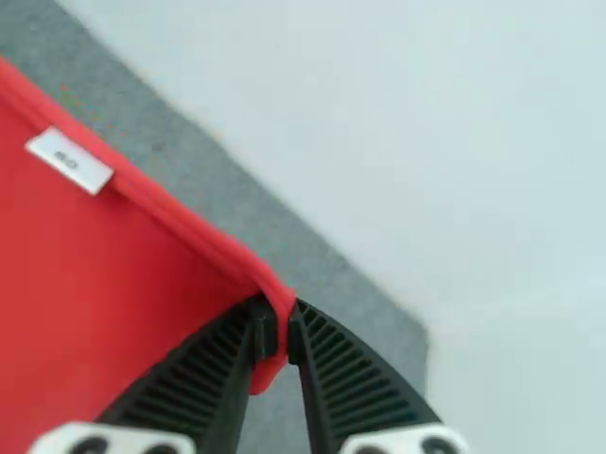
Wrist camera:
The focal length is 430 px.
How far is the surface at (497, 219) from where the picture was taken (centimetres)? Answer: 41.8
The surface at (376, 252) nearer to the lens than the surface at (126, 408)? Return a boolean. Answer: False
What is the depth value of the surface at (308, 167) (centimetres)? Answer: 43.2
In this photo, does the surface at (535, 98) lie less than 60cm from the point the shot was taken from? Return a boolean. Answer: True
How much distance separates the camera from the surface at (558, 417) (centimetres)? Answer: 41.0
